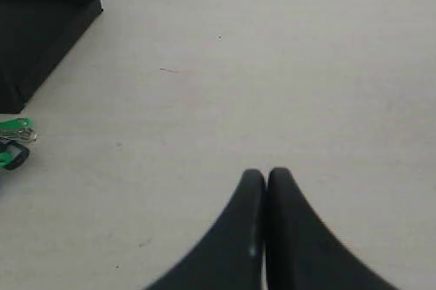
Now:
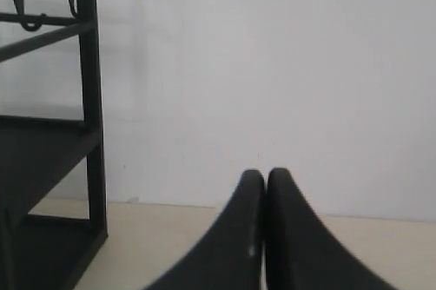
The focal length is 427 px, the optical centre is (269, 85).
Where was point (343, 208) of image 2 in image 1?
out of view
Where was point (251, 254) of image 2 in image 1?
on the gripper
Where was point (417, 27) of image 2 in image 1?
out of view
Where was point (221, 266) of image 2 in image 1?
on the gripper
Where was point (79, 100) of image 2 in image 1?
out of view
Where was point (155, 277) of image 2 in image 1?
[156, 41]
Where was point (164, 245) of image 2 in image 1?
[164, 17]
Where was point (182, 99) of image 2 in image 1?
out of view
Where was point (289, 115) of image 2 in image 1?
out of view
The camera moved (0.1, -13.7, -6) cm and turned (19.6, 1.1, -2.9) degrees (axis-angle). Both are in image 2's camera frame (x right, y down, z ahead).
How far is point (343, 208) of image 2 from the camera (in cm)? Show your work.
Match in image 1: out of view, so can't triangulate
Estimated depth ≈ 74.2 cm
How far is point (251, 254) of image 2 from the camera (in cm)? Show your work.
Match in image 1: it moves with the camera, so can't triangulate
Estimated depth ≈ 7.5 cm
